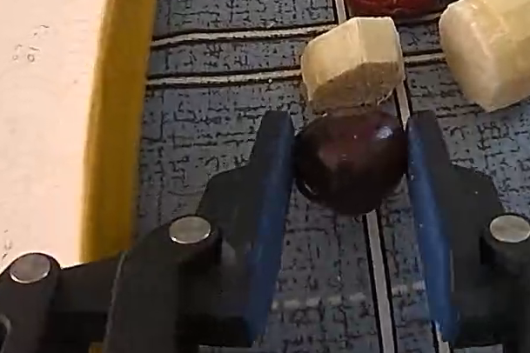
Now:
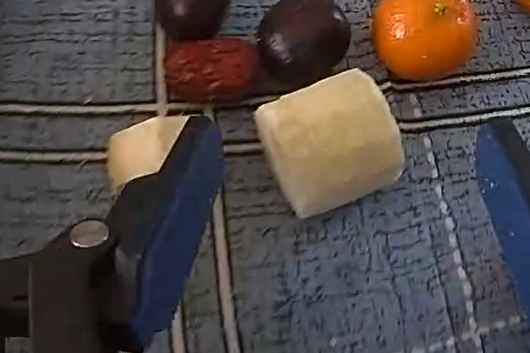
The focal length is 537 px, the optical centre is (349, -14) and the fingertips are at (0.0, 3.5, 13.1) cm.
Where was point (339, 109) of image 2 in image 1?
[525, 2]
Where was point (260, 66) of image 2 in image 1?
out of view
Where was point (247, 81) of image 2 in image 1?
out of view
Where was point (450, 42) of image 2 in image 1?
out of view
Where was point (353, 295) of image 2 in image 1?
out of view
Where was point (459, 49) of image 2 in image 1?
out of view
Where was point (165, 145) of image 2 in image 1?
[368, 44]
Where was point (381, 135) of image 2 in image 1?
out of view
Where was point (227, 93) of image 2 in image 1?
[409, 6]
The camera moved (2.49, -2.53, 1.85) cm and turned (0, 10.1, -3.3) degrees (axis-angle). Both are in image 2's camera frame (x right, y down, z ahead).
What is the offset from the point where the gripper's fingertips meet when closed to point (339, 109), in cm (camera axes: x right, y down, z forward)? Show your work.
Match in image 1: (525, 2)
Lens distortion: small
Without the rotation = (525, 2) rotated by (0, -10.1, 3.3) degrees = (424, 8)
Shift in y = 8 - 109 = -101 px
Pixels from centre = 8 - (-14) = 22 px
Depth = (focal length × move down - pixels from centre × move ahead) / shift = (537 × (-2.53) - 22 × 1.85) / (-101) = (-1358.61 - 40.7) / (-101) = -1399.31 / (-101) = 13.9 cm
Right of the camera = (x - centre x) × depth / focal length = (339 - 349) × 13.9 / 537 = -0.3 cm
Down from the camera = (y - centre y) × depth / focal length = (109 - (-14)) × 13.9 / 537 = 3.2 cm
Offset = (right, down, depth) - fingertips = (-0.3, 3.2, 13.9) - (0.0, 3.5, 13.1) = (-0.3, -0.3, 0.8) cm
Between the fingers? maybe
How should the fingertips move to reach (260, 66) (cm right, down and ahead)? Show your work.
Match in image 1: out of view, so can't triangulate
Estimated depth ≈ 16.2 cm
Right of the camera = (x - centre x) × depth / focal length = (260 - 349) × 16.2 / 537 = -2.7 cm
Down from the camera = (y - centre y) × depth / focal length = (66 - (-14)) × 16.2 / 537 = 2.4 cm
Offset = (right, down, depth) - fingertips = (-2.7, 2.4, 16.2) - (0.0, 3.5, 13.1) = (-2.7, -1.1, 3.1) cm
Between the fingers? no
